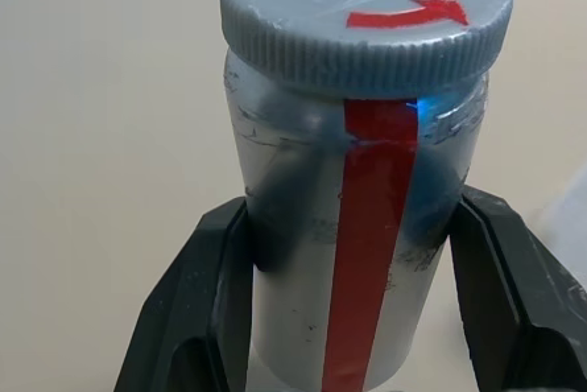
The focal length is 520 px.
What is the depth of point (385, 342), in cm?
12.2
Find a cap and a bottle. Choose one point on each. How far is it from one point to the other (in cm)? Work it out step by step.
Cap: pixel (342, 12), depth ≈ 7.6 cm
Bottle: pixel (366, 32), depth ≈ 7.3 cm
Offset across the image ≈ 0.5 cm
Depth offset = 7.6 - 7.3 = 0.3 cm
Straight-line distance = sqrt(offset across the image^2 + depth offset^2) = sqrt(0.5^2 + 0.3^2) = 0.6 cm
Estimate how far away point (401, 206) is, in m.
0.09
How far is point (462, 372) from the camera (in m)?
0.20
